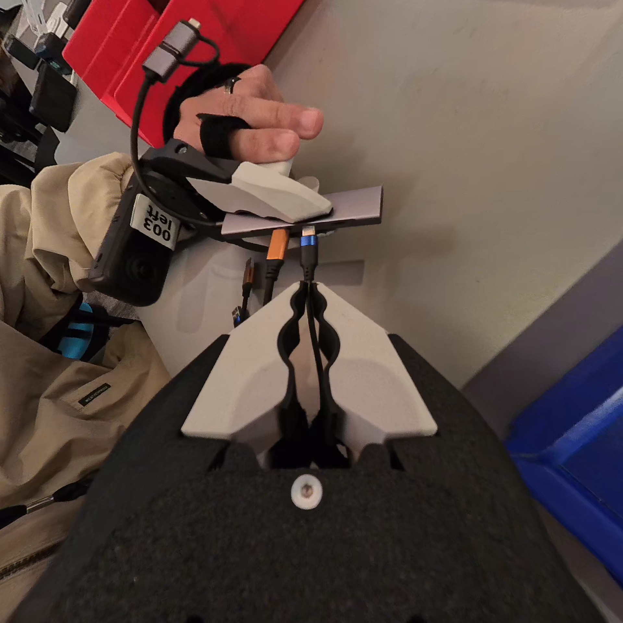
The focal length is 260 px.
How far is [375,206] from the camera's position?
5.44 inches

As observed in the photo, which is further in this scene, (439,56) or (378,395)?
(439,56)

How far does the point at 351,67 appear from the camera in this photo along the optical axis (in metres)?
0.271

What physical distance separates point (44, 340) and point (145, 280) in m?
0.305

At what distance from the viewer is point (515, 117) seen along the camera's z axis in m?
0.195

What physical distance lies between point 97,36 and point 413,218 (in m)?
0.496

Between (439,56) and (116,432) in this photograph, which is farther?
(116,432)

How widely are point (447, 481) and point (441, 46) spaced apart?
13.23 inches

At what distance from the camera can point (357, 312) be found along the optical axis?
10.8 centimetres

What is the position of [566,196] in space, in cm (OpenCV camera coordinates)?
(16.9, -7.6, 17.3)

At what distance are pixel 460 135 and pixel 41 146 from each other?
1673 millimetres

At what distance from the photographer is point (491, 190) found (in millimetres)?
192

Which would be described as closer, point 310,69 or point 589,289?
point 589,289

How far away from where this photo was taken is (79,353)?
1317 mm

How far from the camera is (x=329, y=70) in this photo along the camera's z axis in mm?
282

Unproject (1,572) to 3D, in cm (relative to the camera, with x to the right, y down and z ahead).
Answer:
(-24.7, 20.8, 20.8)

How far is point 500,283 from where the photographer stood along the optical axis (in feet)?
0.587

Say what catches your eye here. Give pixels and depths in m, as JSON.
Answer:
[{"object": "grey adapter", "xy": [175, 50], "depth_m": 0.178}, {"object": "orange-sleeved plug", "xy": [278, 242], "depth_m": 0.156}, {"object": "white table", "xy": [472, 135], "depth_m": 0.206}, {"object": "blue bin", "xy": [573, 421], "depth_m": 0.080}, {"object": "blue-sleeved plug", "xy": [308, 243], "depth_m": 0.152}, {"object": "flat grey hub", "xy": [357, 200], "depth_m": 0.144}]
